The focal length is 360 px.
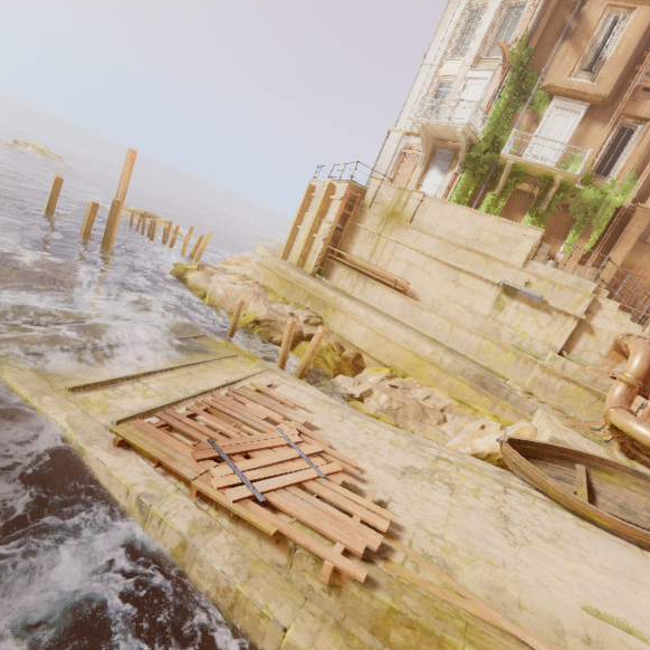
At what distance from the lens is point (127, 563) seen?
5598 millimetres

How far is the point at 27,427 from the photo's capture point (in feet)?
22.6

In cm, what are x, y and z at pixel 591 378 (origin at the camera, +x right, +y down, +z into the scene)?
(928, 186, 1247)

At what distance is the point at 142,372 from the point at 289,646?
23.1ft

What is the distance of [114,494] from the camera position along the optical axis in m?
6.00

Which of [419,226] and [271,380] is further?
[419,226]

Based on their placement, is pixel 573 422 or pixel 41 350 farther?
pixel 573 422

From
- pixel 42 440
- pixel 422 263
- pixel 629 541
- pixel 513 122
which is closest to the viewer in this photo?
pixel 42 440

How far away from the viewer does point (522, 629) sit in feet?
16.2

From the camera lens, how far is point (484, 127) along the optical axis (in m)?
19.1

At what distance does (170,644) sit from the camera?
4893mm

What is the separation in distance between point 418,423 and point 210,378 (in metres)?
7.00

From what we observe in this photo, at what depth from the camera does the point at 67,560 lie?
17.6 ft

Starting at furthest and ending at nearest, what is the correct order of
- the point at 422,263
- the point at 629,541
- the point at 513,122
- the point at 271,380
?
the point at 513,122
the point at 422,263
the point at 271,380
the point at 629,541

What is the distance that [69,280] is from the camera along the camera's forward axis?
550 inches

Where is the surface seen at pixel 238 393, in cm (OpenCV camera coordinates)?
(-239, 190, 980)

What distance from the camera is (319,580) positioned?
5.21m

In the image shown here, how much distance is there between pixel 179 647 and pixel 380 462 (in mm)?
5032

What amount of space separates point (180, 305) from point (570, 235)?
1957 cm

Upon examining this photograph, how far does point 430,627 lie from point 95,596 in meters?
4.78

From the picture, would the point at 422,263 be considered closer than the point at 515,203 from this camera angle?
Yes

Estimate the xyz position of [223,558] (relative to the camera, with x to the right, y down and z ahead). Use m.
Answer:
(-1.49, 3.46, 5.19)

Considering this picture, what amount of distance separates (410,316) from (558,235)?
9253 millimetres
